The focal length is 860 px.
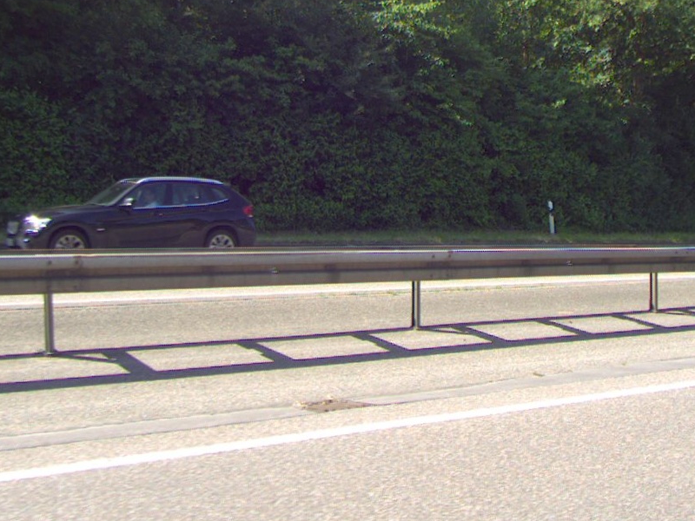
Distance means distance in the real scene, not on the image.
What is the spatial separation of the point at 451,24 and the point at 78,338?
23.4m

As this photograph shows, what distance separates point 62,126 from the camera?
73.6ft

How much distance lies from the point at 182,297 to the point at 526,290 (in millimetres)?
4917

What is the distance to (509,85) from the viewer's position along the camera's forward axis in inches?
1308

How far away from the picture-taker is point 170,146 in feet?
79.1

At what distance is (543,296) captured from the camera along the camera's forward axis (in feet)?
38.1

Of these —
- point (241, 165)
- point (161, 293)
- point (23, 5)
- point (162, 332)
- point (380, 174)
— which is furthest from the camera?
point (380, 174)

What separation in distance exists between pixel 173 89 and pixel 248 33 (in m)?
3.95

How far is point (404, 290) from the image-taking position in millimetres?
11149

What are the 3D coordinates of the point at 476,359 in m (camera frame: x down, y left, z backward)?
(0.90, -1.20, -8.25)

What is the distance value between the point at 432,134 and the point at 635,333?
19.2 metres

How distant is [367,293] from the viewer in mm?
10745

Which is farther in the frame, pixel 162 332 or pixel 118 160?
pixel 118 160

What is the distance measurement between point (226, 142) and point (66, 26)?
17.8 feet

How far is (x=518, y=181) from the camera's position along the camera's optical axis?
104ft

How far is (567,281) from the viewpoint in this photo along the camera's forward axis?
13.0 m

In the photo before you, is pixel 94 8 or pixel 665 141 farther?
pixel 665 141

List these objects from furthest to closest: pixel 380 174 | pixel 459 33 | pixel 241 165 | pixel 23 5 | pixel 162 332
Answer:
1. pixel 459 33
2. pixel 380 174
3. pixel 241 165
4. pixel 23 5
5. pixel 162 332

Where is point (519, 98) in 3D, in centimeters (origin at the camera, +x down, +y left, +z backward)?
(-568, -625, -3132)

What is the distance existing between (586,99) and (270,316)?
95.9 feet

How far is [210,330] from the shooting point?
838cm

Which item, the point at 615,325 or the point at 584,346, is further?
the point at 615,325

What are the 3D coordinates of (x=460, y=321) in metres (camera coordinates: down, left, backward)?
(0.64, -1.25, -9.66)
